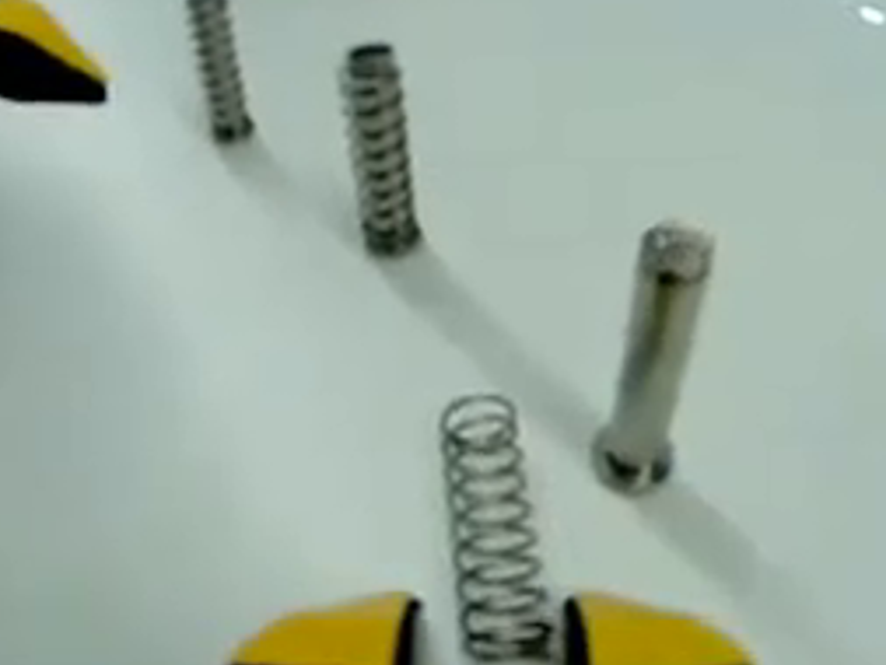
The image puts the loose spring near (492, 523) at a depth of 13 cm.
